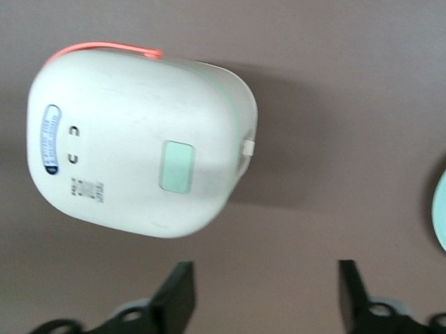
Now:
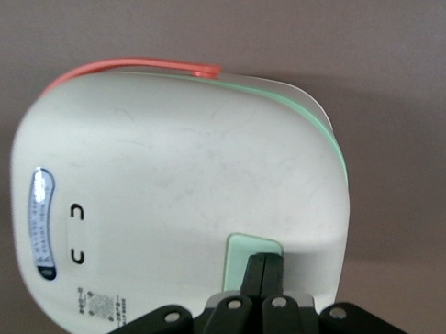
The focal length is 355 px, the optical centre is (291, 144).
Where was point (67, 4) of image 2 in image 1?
[70, 0]
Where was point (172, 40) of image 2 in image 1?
[146, 32]
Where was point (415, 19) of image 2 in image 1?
[322, 27]
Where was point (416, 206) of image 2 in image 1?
[322, 168]
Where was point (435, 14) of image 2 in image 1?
[336, 24]
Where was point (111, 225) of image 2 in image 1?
[84, 139]
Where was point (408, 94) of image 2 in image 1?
[317, 82]
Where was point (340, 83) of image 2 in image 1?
[268, 71]
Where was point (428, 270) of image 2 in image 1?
[331, 218]
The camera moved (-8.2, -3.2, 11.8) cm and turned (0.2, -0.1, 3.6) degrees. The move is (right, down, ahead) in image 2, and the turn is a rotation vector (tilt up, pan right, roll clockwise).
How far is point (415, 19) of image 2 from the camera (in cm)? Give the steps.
In image 1: (322, 27)
Lens distortion: small
Corrected for the turn = (322, 27) rotated by (-0.2, 0.1, -3.6) degrees = (315, 27)
Parallax in x = 315 - 415 = -100 px
Pixels from centre = 315 - 291 = 24 px
Depth = (focal length × move right - pixels from centre × move ahead) / parallax = (355 × (-8.2) - 24 × 11.8) / (-100) = (-2911 - 283.2) / (-100) = -3194.2 / (-100) = 31.9 cm
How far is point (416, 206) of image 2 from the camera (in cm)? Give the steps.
In image 1: (322, 168)
Lens distortion: small
Corrected for the turn = (322, 168) rotated by (-0.2, 0.1, -3.6) degrees = (324, 167)
Parallax in x = 324 - 416 = -92 px
Pixels from centre = 324 - 291 = 33 px
Depth = (focal length × move right - pixels from centre × move ahead) / parallax = (355 × (-8.2) - 33 × 11.8) / (-92) = (-2911 - 389.4) / (-92) = -3300.4 / (-92) = 35.9 cm
